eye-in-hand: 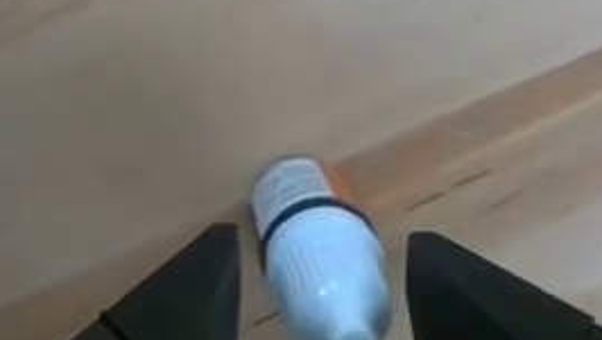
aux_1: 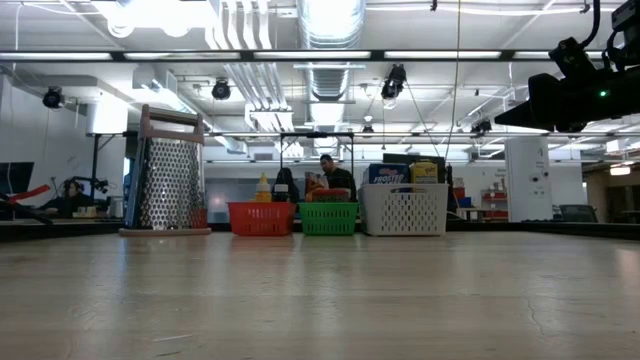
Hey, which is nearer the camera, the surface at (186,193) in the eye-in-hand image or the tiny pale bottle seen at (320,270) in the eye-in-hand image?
Between the tiny pale bottle seen at (320,270) in the eye-in-hand image and the surface at (186,193) in the eye-in-hand image, the nearer to the camera turns out to be the tiny pale bottle seen at (320,270) in the eye-in-hand image.
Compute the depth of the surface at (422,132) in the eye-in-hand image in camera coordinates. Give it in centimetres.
The camera's distance to the surface at (422,132) in the eye-in-hand image comes out to 13.5 cm.
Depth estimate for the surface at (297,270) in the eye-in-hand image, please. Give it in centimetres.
The camera sees the surface at (297,270) in the eye-in-hand image at a depth of 10.1 cm.
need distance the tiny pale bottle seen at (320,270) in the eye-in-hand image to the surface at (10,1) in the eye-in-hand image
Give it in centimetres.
The distance separating the tiny pale bottle seen at (320,270) in the eye-in-hand image and the surface at (10,1) in the eye-in-hand image is roughly 6.8 cm.
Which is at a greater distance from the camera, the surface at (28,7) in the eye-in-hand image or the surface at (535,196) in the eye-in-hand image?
Between the surface at (28,7) in the eye-in-hand image and the surface at (535,196) in the eye-in-hand image, the one lying at greater depth is the surface at (535,196) in the eye-in-hand image.
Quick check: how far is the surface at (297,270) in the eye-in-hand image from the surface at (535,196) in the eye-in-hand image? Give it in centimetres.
The actual distance between the surface at (297,270) in the eye-in-hand image and the surface at (535,196) in the eye-in-hand image is close to 6.2 cm.
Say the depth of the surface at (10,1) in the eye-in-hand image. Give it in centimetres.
The estimated depth of the surface at (10,1) in the eye-in-hand image from the camera is 11.7 cm.
